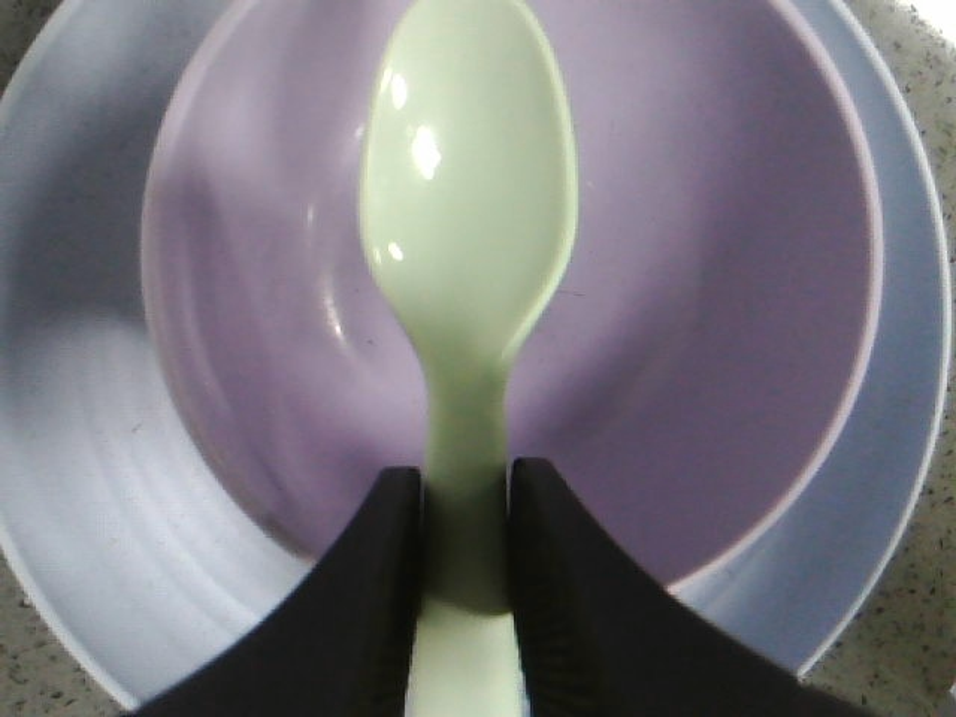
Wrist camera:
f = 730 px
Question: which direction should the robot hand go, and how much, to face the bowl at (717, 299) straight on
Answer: Right: 61 mm and up: 15 mm.

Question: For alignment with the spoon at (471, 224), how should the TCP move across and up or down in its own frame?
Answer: Right: 2 mm and up: 44 mm.

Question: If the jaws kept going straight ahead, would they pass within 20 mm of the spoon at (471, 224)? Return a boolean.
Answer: False

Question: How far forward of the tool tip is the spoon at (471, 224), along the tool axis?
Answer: 18 mm.

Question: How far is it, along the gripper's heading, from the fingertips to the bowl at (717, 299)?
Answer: 60 mm.

